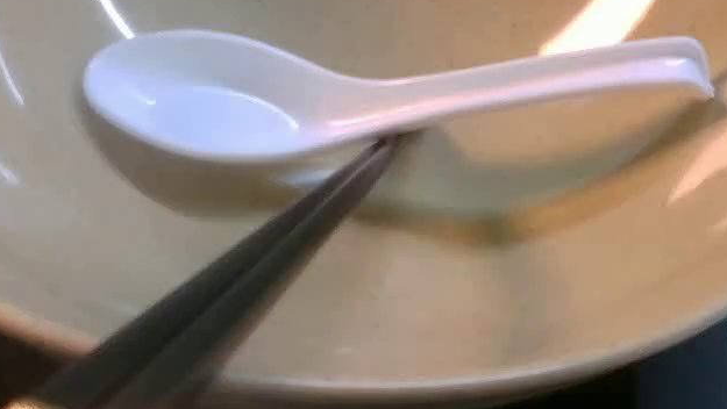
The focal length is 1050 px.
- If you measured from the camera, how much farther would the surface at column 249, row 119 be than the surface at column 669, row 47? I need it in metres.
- 0.044 meters
